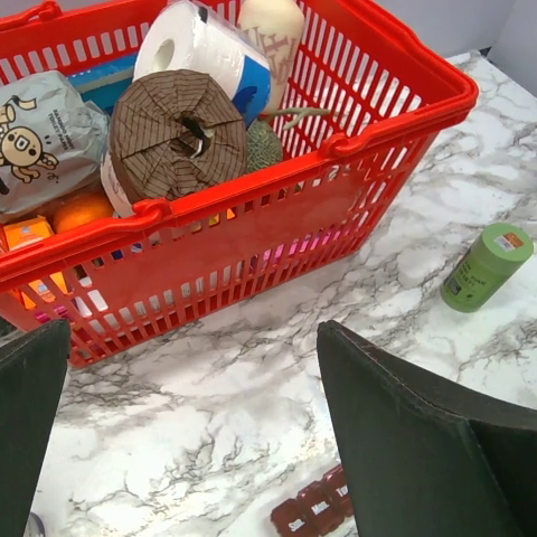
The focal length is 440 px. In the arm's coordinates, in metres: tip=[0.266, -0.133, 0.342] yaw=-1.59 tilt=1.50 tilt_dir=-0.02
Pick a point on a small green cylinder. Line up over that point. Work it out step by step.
Small green cylinder: pixel (502, 248)
Going straight down, the gripper lands at: (210, 494)
Offset right in the image ~ 0.295 m
Offset up in the image ~ 0.201 m
Image right, in the arm's axes = (cos(yaw), sin(yaw)) = (cos(-1.59), sin(-1.59)) = (-0.019, -1.000)
Image up, in the arm's axes = (-sin(yaw), cos(yaw)) = (1.000, -0.019)
Move = offset right * image right + offset up * image up = 0.295 * (-0.019, -1.000) + 0.201 * (1.000, -0.019) = (0.195, -0.299) m
Goal = tip + move = (0.266, -0.133) + (0.195, -0.299) = (0.461, -0.432) m
Length of the move = sqrt(0.195**2 + (-0.299)**2) = 0.357 m
Lined up before the move (within 0.02 m)? 0.357 >= 0.02, so no
